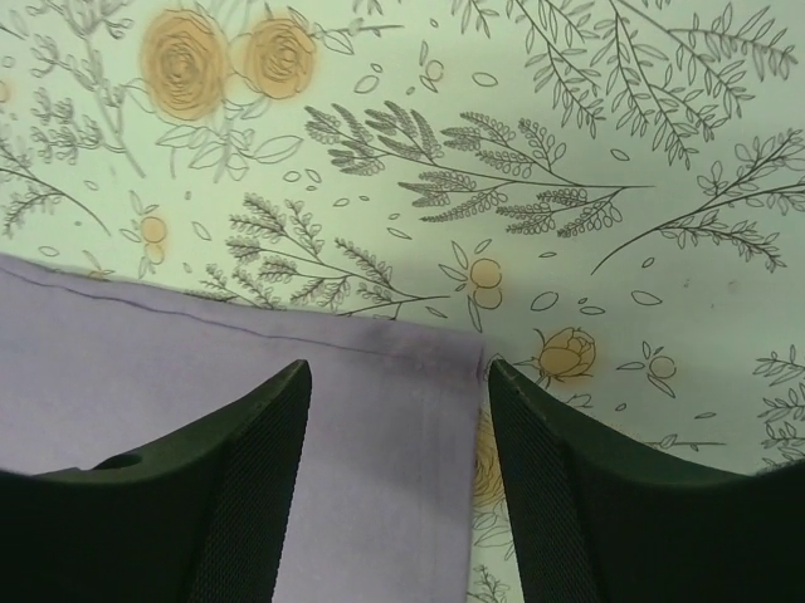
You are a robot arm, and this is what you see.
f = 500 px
[request] I need the approach-axis distance from the fingertips to the cloth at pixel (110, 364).
a. 19.5 cm b. 2.1 cm c. 9.2 cm d. 4.4 cm
[reply] d. 4.4 cm
[request] right of the claw: the cloth?
a. Yes b. No
[reply] b. No
